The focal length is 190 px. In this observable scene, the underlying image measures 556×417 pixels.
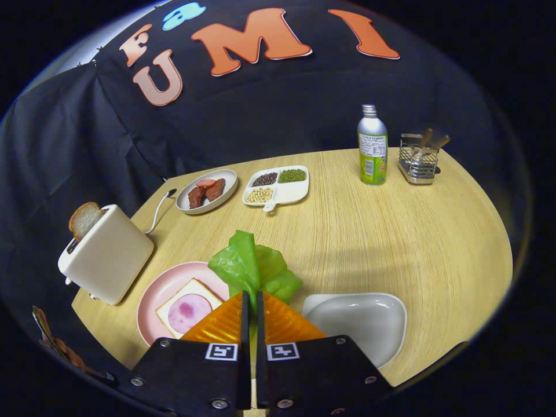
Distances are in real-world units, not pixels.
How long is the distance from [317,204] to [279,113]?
43.3 centimetres

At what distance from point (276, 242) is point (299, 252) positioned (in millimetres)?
49

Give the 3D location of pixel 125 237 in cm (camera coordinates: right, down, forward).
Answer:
(-31.9, 6.9, 30.4)

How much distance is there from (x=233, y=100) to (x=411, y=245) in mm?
722

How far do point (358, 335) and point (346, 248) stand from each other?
15.4cm

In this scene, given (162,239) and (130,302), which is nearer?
(130,302)

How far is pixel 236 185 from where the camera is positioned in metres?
0.505

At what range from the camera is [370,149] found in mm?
318

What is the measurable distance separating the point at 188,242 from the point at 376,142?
0.458 metres

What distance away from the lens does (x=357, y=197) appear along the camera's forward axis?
0.364 meters

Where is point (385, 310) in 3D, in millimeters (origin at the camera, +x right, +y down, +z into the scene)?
(140, 140, 176)

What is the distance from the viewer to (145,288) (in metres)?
0.296

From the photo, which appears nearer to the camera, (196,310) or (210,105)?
(196,310)

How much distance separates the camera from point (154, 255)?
376 mm

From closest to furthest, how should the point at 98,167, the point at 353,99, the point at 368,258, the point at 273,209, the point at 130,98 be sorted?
the point at 368,258 → the point at 273,209 → the point at 353,99 → the point at 130,98 → the point at 98,167

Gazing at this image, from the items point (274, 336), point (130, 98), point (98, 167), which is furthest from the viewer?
point (98, 167)

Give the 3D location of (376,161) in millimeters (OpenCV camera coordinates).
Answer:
(196, -107, 329)

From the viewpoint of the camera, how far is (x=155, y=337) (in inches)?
7.04

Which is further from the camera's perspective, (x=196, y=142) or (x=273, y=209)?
(x=196, y=142)

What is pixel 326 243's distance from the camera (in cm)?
29.8

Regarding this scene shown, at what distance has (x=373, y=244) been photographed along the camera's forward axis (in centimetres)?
26.8

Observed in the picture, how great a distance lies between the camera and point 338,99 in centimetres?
49.4

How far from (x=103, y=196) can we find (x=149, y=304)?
0.956 metres
